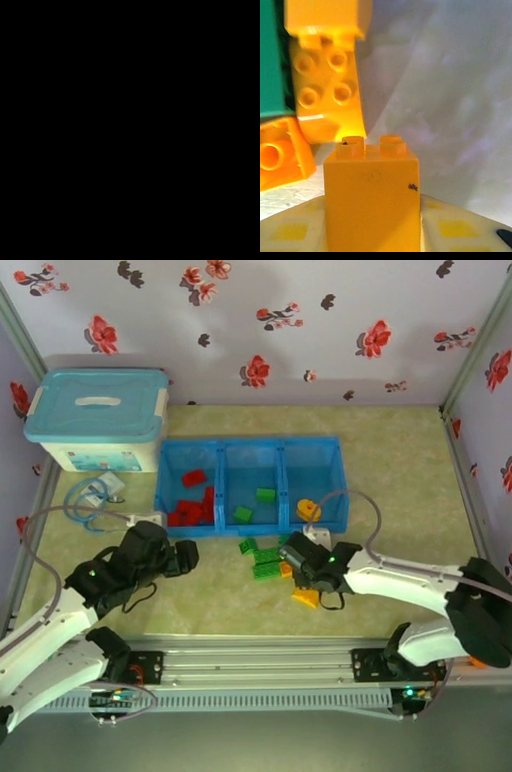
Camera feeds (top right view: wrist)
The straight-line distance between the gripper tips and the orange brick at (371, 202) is 0.9in.
